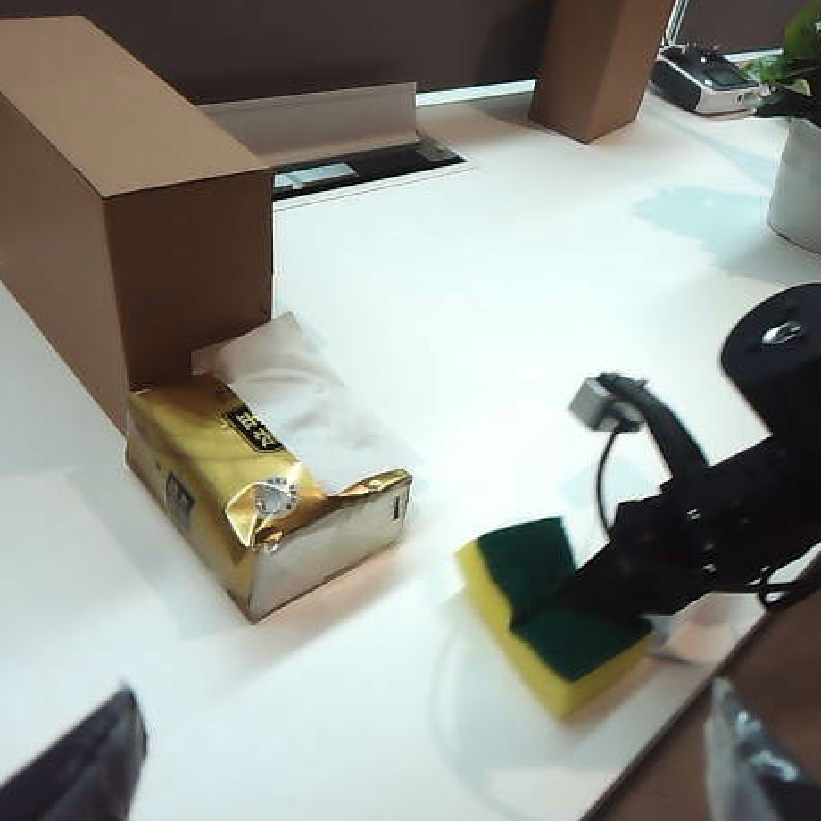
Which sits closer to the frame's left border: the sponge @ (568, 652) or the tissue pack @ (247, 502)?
The tissue pack
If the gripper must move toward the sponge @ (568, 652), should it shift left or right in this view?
Right
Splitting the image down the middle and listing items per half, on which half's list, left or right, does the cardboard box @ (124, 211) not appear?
Right
